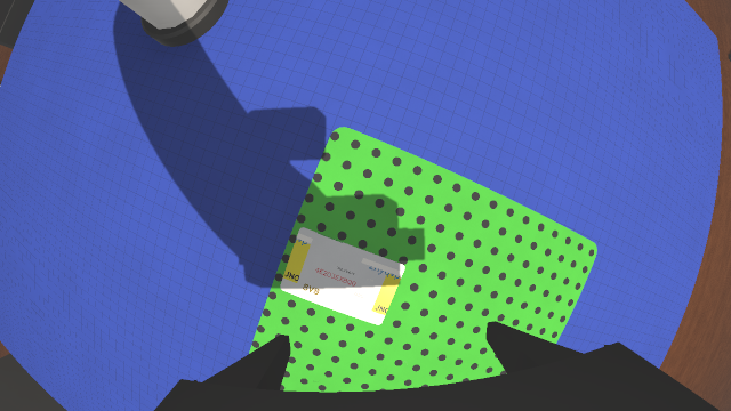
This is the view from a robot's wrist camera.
Input: Let me know the depth of the point at (384,336). Reply in plain English.
Output: The camera is 243 mm from the point at (384,336).
Input: Let me know the depth of the card at (342,276). Reply in plain English.
Output: 239 mm from the camera.
Input: What's the distance to the point at (101,359) from the camera position? Reply in plain English.
Output: 245 mm.
Input: What is the depth value of the point at (229,235)? Reply in plain English.
Output: The camera is 239 mm from the point at (229,235).
Input: What is the Euclidean distance between the card at (342,276) and the point at (229,235)? Reply in plain English.
Output: Close to 97 mm.
Input: Estimate the camera's range to the point at (235,24). Reply in plain English.
Output: Close to 229 mm.
Input: Measure how far the point at (199,256) and the point at (235,24) are from each other. Reply in plain English.
Output: It's about 202 mm.
